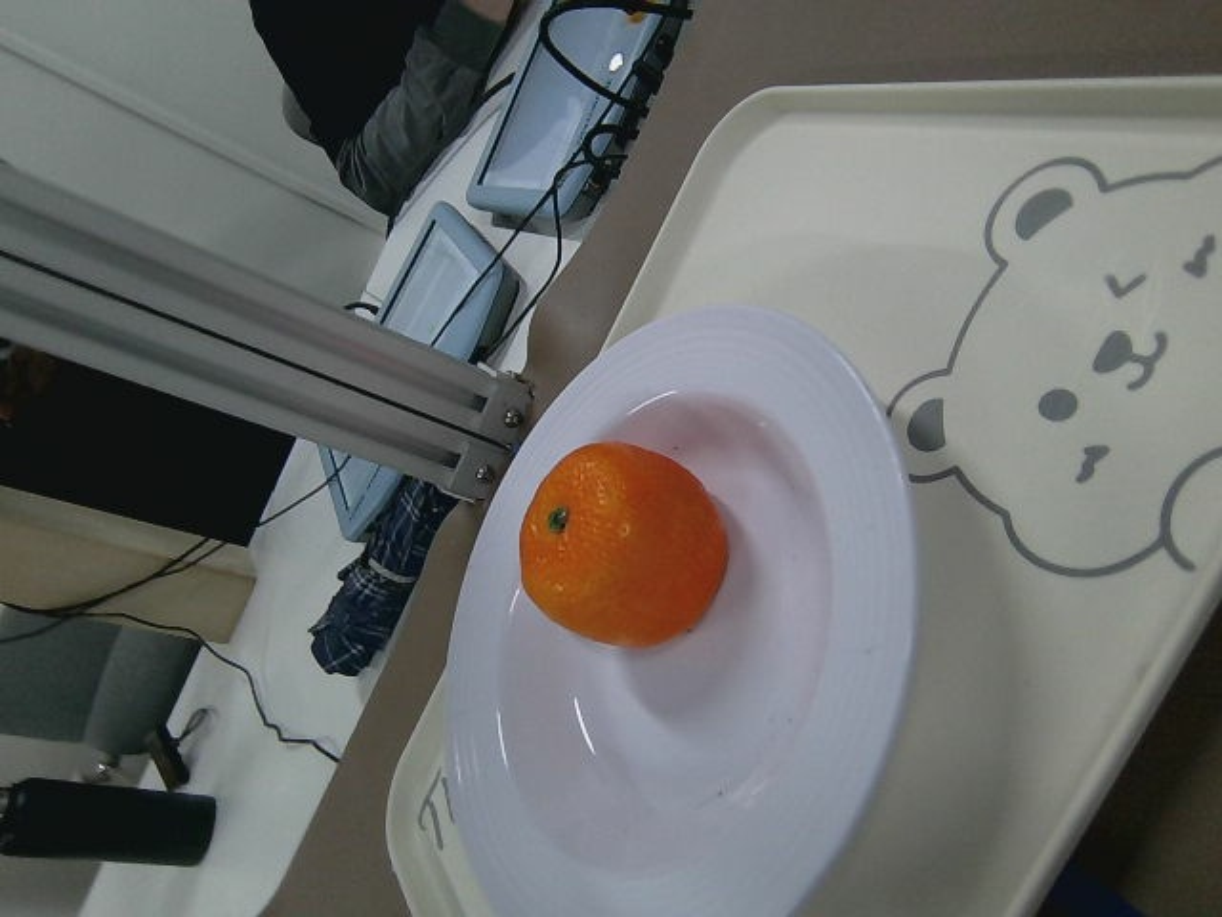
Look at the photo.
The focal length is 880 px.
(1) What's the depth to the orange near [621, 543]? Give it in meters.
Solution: Around 0.288 m
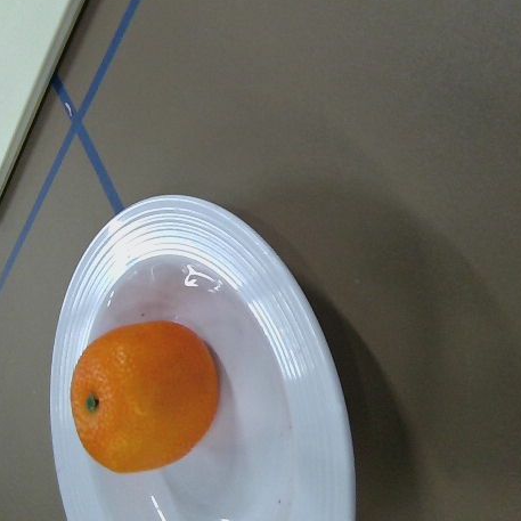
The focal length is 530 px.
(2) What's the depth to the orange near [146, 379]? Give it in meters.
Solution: Around 0.234 m
